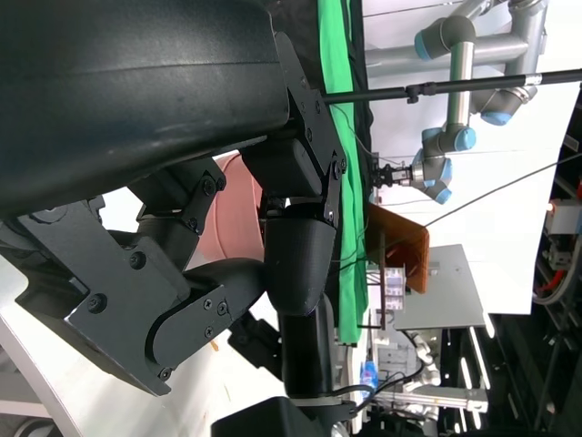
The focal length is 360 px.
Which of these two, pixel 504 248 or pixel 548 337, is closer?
pixel 504 248

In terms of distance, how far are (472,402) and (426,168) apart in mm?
1930

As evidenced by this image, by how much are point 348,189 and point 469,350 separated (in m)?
4.42

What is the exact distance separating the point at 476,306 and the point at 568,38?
1306 mm

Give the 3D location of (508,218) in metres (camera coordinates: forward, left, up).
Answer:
(2.164, -1.286, 0.004)

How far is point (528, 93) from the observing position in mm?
1604

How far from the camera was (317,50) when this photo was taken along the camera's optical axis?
0.80m

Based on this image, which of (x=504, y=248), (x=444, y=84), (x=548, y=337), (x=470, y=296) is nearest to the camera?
(x=444, y=84)

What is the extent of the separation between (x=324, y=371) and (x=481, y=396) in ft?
8.92

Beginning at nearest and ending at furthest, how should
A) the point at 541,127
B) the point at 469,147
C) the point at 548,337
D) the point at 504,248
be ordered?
the point at 469,147
the point at 541,127
the point at 504,248
the point at 548,337

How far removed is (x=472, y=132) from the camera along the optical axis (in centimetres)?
122.1

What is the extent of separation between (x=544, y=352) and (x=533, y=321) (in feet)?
1.21

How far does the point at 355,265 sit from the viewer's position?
3.544 feet

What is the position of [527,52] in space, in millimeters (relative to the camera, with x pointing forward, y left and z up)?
(1568, -1019, 731)

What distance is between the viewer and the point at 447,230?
2.29m

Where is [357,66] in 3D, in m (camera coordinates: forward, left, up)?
(1.196, -0.206, 0.505)

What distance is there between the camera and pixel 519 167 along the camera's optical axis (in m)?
2.05

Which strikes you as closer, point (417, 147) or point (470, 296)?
point (470, 296)

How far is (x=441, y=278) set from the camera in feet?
5.42

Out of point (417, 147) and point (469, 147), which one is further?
point (417, 147)

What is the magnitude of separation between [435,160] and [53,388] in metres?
1.33

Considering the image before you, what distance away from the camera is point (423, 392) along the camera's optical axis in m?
2.55

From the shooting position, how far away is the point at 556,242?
12.235 feet
